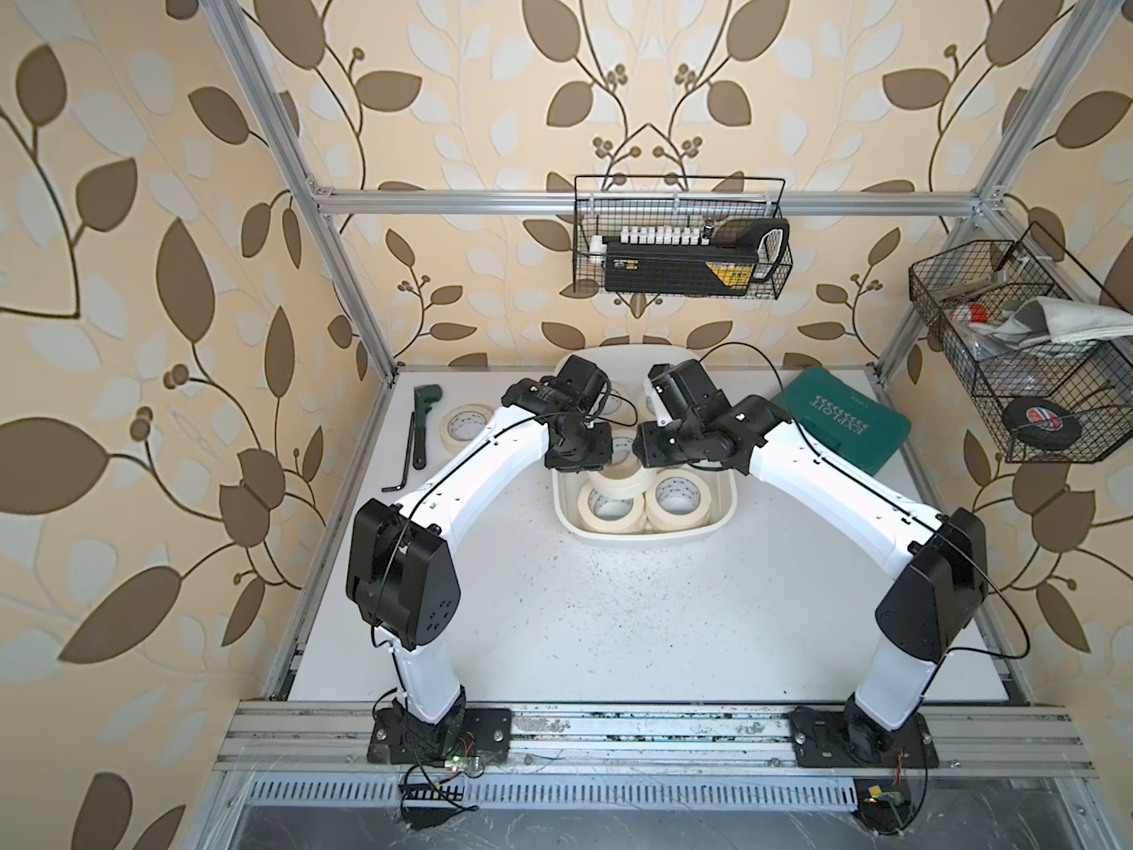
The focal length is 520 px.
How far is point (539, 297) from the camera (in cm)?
110.9
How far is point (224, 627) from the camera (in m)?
0.76
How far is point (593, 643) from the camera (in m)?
0.84
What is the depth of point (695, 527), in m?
0.89
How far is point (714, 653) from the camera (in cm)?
83.9
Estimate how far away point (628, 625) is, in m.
0.86
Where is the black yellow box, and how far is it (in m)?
(731, 260), 0.855 m
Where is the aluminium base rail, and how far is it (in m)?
(286, 733), 0.769 m
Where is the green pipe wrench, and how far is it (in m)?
(425, 394), 1.168 m
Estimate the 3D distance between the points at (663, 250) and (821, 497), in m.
0.50
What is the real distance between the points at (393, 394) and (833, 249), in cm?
99.9
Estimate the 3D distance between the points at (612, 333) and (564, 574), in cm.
55.1
